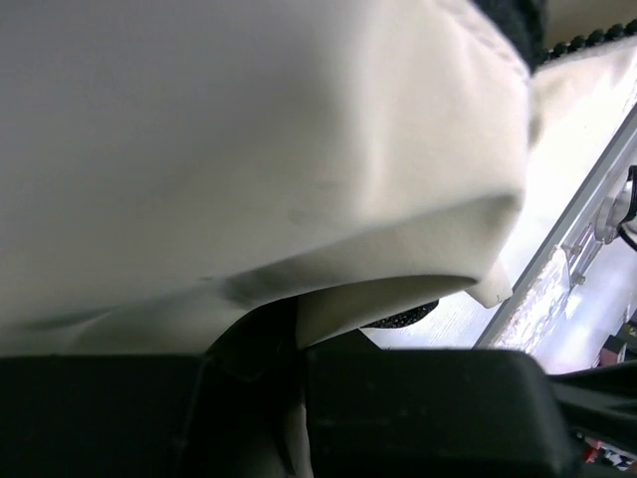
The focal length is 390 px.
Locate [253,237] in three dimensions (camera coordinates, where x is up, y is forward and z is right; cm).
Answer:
(0.1, 7.7, -1.3)

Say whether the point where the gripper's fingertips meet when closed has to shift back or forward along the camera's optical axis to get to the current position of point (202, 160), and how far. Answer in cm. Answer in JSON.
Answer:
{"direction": "back", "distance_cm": 7.5}

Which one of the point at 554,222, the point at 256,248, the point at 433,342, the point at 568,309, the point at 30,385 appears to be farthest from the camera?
the point at 568,309

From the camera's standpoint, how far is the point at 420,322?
0.248 m

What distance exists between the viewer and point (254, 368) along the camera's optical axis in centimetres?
6.9

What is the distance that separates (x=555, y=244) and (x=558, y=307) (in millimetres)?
113

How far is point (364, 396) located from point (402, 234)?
0.050 metres

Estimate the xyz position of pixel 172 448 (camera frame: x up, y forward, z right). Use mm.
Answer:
(-20, 37, -14)

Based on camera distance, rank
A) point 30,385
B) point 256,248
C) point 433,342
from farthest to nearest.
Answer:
point 433,342 > point 256,248 > point 30,385

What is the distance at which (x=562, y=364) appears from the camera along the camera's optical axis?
0.567 meters

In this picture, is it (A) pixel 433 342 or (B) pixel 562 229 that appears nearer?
(A) pixel 433 342

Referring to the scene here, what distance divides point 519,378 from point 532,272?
0.359 metres

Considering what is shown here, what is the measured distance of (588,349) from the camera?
65.1 centimetres

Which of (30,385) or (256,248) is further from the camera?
(256,248)

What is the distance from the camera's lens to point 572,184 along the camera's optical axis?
33.8 cm

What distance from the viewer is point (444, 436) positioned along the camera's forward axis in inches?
1.25

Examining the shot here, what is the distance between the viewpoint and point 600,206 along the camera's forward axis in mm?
388

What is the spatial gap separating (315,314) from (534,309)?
0.351 meters

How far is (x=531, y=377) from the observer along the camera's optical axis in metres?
0.035

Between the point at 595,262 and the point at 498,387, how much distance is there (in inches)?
20.88

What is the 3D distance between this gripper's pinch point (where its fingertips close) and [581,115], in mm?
273

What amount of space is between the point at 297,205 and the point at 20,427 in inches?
2.11

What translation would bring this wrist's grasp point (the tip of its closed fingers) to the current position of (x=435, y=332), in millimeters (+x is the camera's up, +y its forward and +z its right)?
(-45, 116, 84)

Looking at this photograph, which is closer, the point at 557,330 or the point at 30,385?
the point at 30,385

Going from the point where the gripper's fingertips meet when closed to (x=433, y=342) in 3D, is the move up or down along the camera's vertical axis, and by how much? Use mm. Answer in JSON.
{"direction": "down", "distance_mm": 53}

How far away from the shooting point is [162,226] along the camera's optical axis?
7.4 centimetres

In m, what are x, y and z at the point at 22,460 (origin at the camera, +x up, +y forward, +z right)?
(-0.018, 0.031, -0.024)
